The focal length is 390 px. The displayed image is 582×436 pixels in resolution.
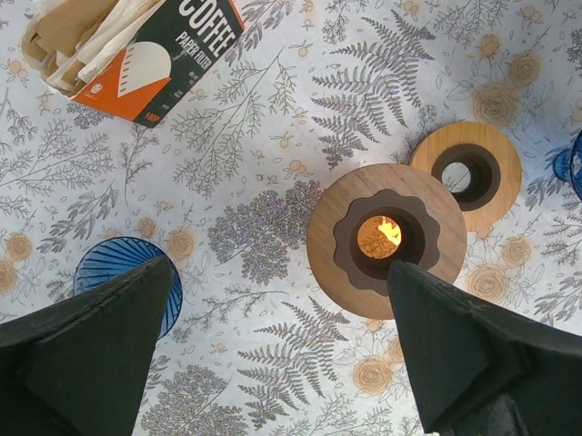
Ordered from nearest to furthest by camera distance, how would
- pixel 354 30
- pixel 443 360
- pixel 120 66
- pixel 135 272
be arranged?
1. pixel 443 360
2. pixel 135 272
3. pixel 120 66
4. pixel 354 30

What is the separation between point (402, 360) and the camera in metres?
0.399

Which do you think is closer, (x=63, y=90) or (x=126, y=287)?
(x=126, y=287)

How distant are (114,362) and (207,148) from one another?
0.310 meters

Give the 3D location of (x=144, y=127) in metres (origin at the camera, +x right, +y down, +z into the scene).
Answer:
(-0.148, -0.091, 0.391)

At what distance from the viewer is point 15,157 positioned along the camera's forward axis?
0.401 meters

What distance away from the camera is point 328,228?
0.246m

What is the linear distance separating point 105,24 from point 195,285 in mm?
249

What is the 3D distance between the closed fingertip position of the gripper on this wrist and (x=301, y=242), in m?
0.245

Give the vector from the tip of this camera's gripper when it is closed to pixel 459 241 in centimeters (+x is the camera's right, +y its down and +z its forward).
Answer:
(11.0, -0.6, 9.5)

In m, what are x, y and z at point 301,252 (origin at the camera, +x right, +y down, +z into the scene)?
(0.010, 0.035, 0.395)

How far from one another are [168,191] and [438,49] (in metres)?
0.296

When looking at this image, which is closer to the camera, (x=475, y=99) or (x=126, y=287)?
(x=126, y=287)

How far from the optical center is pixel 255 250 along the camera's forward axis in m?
0.397

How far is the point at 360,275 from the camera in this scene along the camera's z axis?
248 mm

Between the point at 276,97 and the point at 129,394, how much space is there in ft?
1.050

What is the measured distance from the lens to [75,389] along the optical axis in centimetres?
8.3

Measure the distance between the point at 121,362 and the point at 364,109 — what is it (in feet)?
1.084

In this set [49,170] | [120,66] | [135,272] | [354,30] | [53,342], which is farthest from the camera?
[49,170]

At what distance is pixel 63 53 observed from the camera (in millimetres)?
258

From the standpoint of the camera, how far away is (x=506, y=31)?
0.366 metres

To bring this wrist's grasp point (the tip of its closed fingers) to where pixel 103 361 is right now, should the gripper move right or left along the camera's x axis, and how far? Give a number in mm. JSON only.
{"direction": "left", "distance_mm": 42}

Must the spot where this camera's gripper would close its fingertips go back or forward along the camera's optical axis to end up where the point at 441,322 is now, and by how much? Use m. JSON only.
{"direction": "back", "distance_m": 0.047}

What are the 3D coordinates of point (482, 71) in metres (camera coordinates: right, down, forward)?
(0.180, -0.138, 0.370)

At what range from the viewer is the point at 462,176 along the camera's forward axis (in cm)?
37.9

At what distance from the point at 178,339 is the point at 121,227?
5.19 inches

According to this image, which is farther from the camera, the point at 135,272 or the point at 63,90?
the point at 63,90
